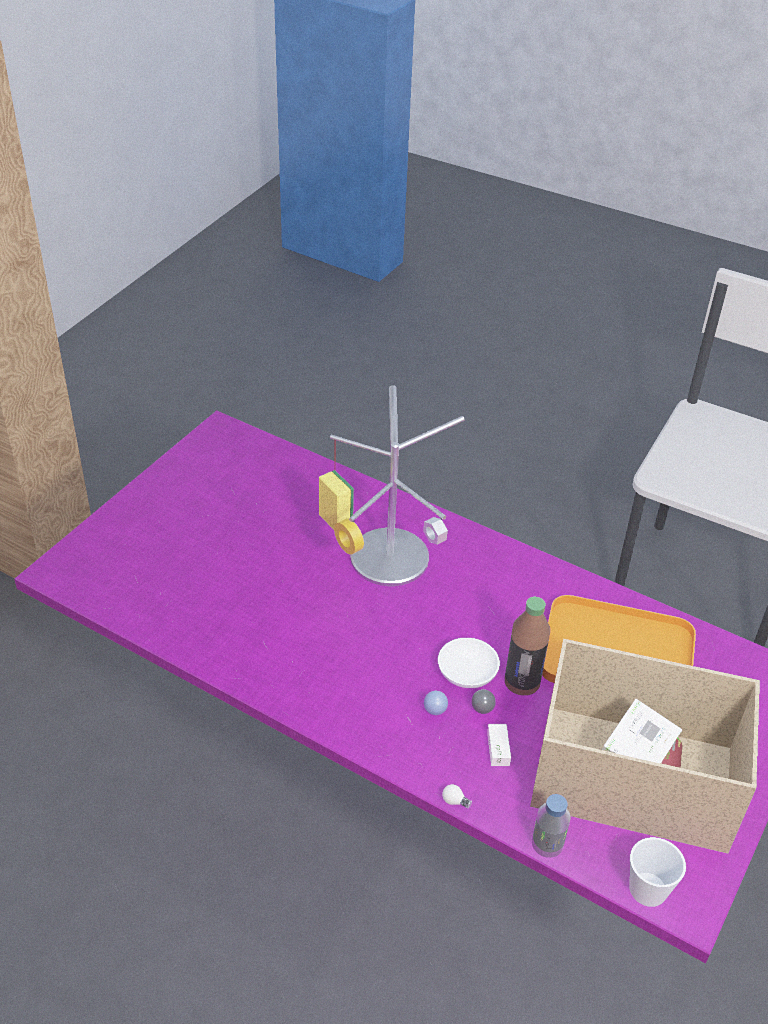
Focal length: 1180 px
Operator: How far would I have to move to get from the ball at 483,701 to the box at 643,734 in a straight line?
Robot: 0.27 metres
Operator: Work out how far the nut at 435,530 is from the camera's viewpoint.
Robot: 1.97 metres
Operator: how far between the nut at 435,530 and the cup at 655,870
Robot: 0.63 metres
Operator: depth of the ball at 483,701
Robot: 1.91 metres
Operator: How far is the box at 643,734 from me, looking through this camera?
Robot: 1.78 metres
